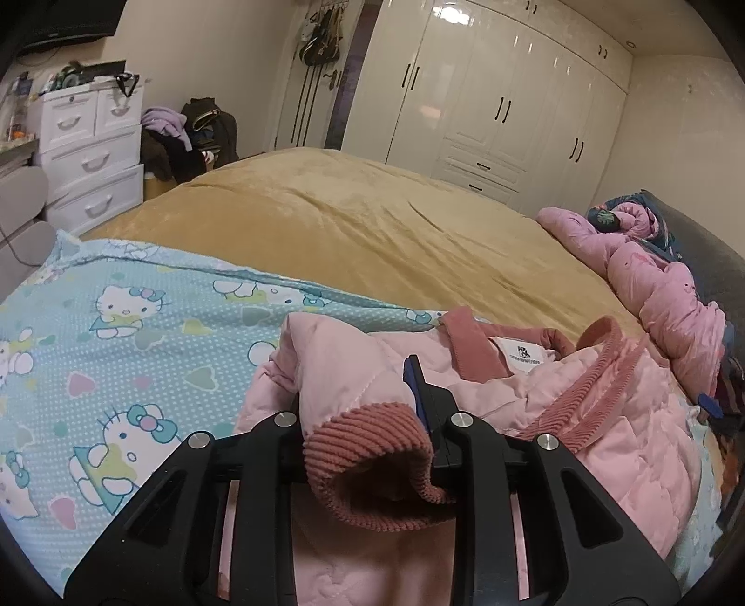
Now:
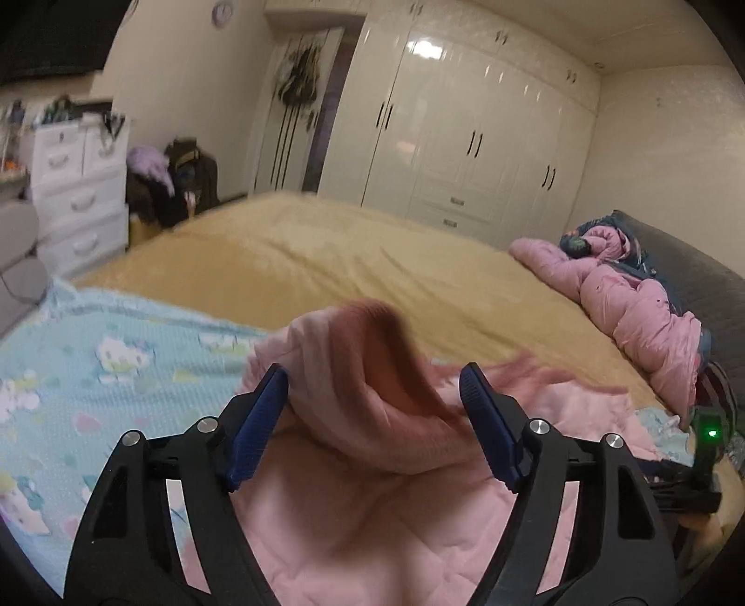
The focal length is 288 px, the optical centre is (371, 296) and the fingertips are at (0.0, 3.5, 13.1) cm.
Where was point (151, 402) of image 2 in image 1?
[155, 359]
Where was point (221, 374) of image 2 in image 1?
[237, 324]
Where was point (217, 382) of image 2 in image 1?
[233, 333]
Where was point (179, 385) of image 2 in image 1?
[188, 338]
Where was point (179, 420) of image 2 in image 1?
[186, 379]
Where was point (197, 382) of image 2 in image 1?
[209, 334]
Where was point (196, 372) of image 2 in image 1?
[208, 322]
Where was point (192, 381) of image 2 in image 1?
[203, 332]
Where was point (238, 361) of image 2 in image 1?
[257, 308]
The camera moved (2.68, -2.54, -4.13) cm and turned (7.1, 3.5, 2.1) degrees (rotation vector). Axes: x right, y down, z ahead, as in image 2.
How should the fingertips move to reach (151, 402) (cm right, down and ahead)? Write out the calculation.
Same point in image 1: (155, 359)
Lens distortion: too large to triangulate
Estimated depth ≈ 22.7 cm
Right of the camera ≈ -23.9 cm
Down from the camera ≈ 11.6 cm
Offset = (right, down, depth) − fingertips = (-23.9, 11.6, 22.7) − (0.0, 3.5, 13.1) = (-23.9, 8.1, 9.6) cm
Between the fingers? no
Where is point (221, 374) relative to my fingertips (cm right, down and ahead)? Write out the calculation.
Same point in image 1: (237, 324)
Lens distortion: too large to triangulate
Estimated depth ≈ 30.1 cm
Right of the camera ≈ -18.0 cm
Down from the camera ≈ 9.4 cm
Offset = (right, down, depth) − fingertips = (-18.0, 9.4, 30.1) − (0.0, 3.5, 13.1) = (-18.0, 5.9, 17.0) cm
Between the fingers? no
